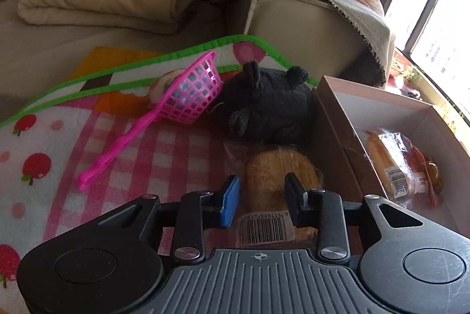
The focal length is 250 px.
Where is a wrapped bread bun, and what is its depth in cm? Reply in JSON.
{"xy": [275, 177], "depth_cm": 16.5}
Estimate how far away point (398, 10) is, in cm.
249.2
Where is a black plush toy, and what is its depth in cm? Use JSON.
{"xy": [269, 104], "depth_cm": 19.6}
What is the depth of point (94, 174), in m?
0.148
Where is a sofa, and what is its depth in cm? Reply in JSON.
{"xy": [292, 7], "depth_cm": 31.1}
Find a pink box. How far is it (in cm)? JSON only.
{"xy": [339, 140], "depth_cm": 19.5}
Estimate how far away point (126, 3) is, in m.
0.410
